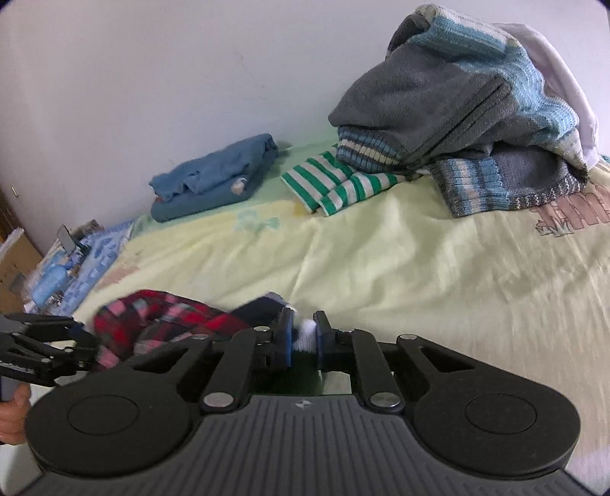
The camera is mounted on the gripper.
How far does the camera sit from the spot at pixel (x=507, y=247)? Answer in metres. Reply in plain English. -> The photo places the spot at pixel (x=507, y=247) at a depth of 0.175 metres.
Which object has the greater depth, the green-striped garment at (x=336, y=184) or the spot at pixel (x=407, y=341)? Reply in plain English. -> Comparing the green-striped garment at (x=336, y=184) with the spot at pixel (x=407, y=341), the object at greater depth is the green-striped garment at (x=336, y=184).
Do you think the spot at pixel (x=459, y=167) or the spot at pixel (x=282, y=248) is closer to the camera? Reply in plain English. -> Between the spot at pixel (x=282, y=248) and the spot at pixel (x=459, y=167), the nearer to the camera turns out to be the spot at pixel (x=459, y=167).
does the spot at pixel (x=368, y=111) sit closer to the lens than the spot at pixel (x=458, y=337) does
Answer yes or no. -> no
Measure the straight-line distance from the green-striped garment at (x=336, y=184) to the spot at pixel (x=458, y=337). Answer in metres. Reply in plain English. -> The direct distance between the green-striped garment at (x=336, y=184) and the spot at pixel (x=458, y=337) works out to 0.219 metres.
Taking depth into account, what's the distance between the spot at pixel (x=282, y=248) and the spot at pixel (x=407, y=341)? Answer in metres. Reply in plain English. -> Taking depth into account, the spot at pixel (x=282, y=248) and the spot at pixel (x=407, y=341) are 0.211 metres apart.
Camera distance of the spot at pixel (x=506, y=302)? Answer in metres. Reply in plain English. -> The z-distance from the camera to the spot at pixel (x=506, y=302) is 0.145 metres.
